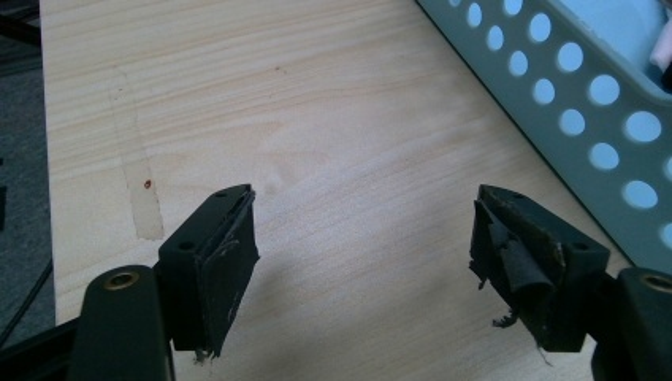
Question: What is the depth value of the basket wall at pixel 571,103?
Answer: It's about 4.5 inches away.

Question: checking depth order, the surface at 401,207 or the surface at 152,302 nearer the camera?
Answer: That would be the surface at 152,302.

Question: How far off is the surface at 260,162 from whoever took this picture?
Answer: Estimated at 5.4 inches.

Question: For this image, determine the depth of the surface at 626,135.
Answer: The surface at 626,135 sits about 4.0 inches away.

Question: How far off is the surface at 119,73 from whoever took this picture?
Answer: I'd estimate 6.1 inches.

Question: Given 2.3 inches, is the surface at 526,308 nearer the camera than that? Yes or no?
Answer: no

